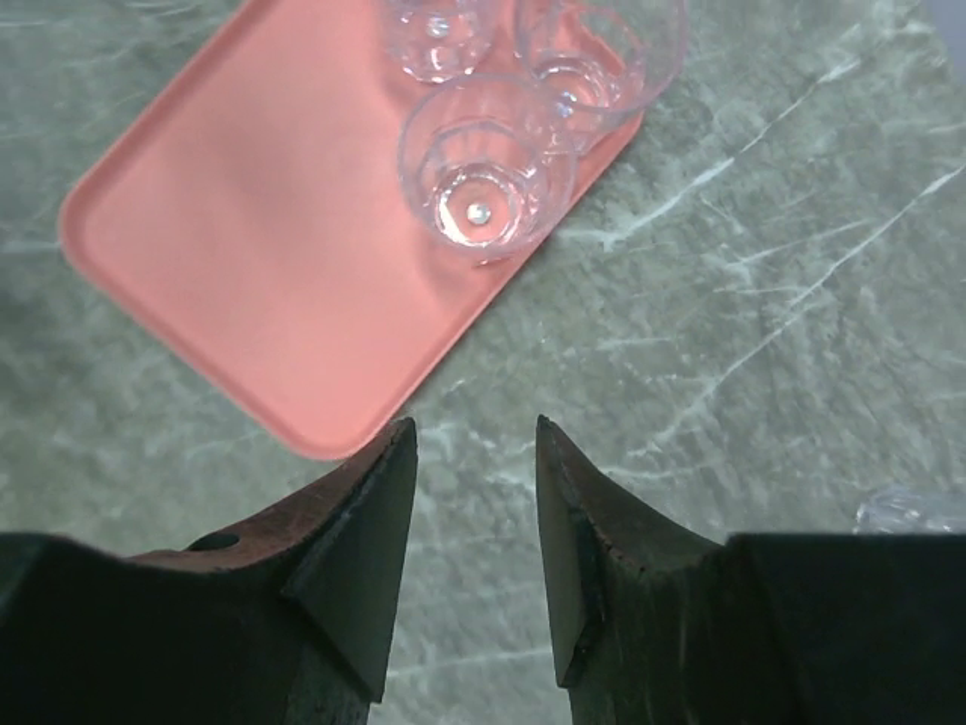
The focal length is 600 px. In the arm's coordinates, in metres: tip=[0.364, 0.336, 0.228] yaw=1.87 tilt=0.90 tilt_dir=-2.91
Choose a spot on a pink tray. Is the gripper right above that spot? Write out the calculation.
Pink tray: at (246, 222)
Going straight down, the gripper lands at: (458, 398)
Offset right in the image ≈ -0.126 m
Offset up in the image ≈ 0.104 m
Image right, in the arm's axes = (cos(yaw), sin(yaw)) = (cos(1.87), sin(1.87)) = (-0.295, 0.956)
Image up, in the arm's axes = (-sin(yaw), cos(yaw)) = (-0.956, -0.295)
Move = offset right * image right + offset up * image up = -0.126 * (-0.295, 0.956) + 0.104 * (-0.956, -0.295) = (-0.062, -0.151) m
New position = tip + move = (0.364, 0.336) + (-0.062, -0.151) = (0.302, 0.185) m
Length of the move = sqrt((-0.062)^2 + (-0.151)^2) = 0.163 m
Lined up (within 0.02 m)? 0.163 >= 0.02, so no
